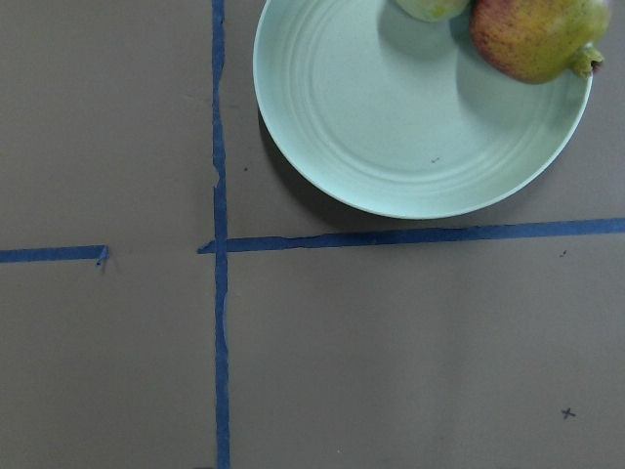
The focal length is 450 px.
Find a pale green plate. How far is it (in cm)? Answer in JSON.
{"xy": [381, 103], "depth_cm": 33.2}
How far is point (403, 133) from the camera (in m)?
0.328
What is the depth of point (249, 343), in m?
0.334
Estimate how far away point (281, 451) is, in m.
0.324
